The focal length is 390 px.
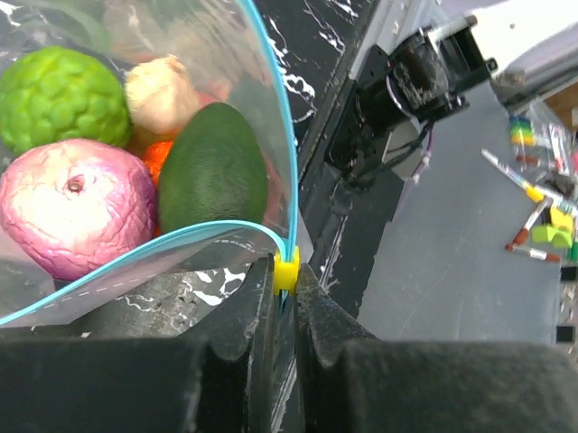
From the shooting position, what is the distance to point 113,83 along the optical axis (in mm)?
228

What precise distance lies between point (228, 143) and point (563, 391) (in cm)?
17.2

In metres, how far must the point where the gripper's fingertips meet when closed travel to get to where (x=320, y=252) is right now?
0.262

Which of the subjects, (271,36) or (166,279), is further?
(271,36)

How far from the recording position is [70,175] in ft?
0.590

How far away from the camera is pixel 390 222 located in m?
0.469

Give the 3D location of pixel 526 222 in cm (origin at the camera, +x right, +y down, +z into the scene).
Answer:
(38.6, 1.0, 62.9)

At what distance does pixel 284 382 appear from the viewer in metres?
0.355

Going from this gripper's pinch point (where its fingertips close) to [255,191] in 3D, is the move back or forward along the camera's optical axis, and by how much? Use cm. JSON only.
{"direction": "forward", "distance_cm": 3.5}

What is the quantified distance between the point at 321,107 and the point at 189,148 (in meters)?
0.287

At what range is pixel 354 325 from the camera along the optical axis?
0.085 metres

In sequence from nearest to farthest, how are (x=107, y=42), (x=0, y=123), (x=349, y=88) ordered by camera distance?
(x=0, y=123)
(x=107, y=42)
(x=349, y=88)

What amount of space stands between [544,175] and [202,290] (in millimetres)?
622

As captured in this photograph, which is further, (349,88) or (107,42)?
(349,88)

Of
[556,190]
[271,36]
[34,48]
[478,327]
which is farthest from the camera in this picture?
[556,190]

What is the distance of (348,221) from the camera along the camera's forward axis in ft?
1.425

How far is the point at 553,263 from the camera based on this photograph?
65.1cm

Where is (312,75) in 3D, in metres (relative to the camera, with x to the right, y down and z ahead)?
(0.028, -0.164, 0.454)

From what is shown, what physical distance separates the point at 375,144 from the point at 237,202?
32.8 cm

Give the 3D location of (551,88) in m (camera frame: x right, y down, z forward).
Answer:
(0.427, -0.208, 0.629)

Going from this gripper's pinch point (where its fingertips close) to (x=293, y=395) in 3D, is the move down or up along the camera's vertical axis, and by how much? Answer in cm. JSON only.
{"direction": "down", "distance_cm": 14.4}

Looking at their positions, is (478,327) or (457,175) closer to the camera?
(478,327)

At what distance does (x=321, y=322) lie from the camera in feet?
0.282

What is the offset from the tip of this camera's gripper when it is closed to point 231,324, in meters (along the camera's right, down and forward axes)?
(-0.011, 0.003, -0.065)

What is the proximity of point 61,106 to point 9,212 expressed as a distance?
6.4 cm

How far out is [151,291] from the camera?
0.312 meters

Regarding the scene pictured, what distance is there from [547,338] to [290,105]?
0.539 meters
